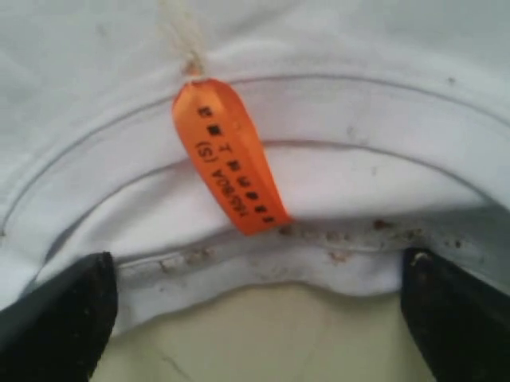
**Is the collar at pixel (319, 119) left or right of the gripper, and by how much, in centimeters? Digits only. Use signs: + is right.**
+1.6

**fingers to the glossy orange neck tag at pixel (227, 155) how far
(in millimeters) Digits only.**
41

